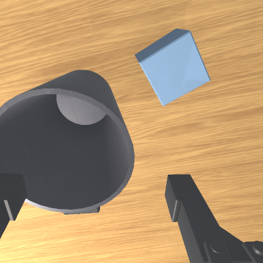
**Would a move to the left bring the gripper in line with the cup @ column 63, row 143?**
yes

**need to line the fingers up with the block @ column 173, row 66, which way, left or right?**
right

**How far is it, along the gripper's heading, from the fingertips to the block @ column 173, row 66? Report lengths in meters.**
roughly 0.08 meters

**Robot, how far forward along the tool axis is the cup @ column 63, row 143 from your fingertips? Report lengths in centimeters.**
roughly 8 centimeters

